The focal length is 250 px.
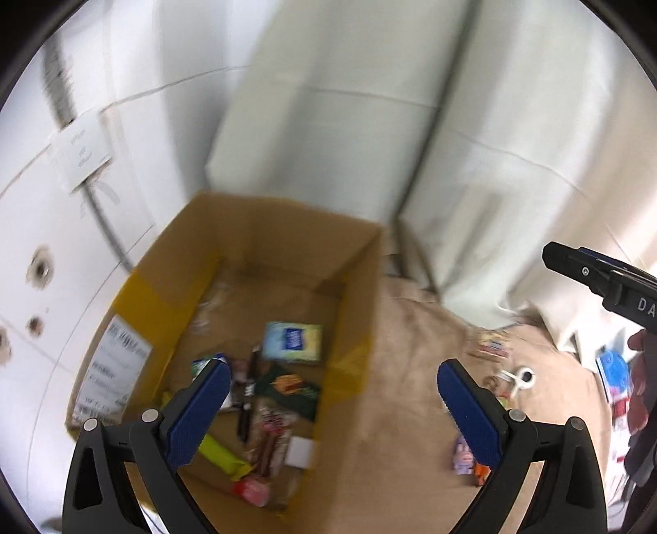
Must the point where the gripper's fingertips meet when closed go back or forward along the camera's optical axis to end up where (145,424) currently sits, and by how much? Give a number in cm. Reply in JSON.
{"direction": "back", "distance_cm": 7.6}

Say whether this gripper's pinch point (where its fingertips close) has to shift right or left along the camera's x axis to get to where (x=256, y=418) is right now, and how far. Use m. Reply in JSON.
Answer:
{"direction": "left", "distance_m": 0.094}

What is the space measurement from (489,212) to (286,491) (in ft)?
1.475

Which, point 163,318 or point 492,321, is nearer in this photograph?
point 163,318

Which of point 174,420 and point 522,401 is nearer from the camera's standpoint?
point 174,420

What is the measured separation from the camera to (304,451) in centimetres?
25.8

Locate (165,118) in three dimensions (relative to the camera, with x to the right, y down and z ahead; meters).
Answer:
(-0.209, -0.208, 0.216)

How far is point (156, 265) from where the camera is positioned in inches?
9.92

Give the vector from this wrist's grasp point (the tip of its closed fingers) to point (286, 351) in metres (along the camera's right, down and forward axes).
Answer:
(-0.059, 0.056, 0.197)

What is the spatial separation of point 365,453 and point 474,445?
10.91 inches

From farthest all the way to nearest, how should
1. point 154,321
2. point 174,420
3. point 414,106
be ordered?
point 154,321, point 414,106, point 174,420

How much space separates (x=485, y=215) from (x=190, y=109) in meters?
0.431

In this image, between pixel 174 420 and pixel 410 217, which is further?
pixel 410 217

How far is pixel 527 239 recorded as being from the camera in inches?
11.70

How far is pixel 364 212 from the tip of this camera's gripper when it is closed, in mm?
197

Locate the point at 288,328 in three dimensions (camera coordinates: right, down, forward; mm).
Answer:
(-61, 64, 348)

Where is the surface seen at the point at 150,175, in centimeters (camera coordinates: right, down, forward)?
(-27.4, -16.4, 28.3)

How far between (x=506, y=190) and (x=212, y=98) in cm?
43.1

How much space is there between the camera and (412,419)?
0.314 meters

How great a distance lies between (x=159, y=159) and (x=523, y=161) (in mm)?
476

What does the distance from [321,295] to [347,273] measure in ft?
0.212

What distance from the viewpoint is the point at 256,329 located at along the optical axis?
0.352 metres

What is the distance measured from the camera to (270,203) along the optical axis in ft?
0.953

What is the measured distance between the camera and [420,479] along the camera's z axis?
0.848 feet

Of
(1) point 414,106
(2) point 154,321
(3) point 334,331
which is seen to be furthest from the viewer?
(3) point 334,331

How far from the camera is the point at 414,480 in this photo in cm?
25.7

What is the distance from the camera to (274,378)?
1.021 feet
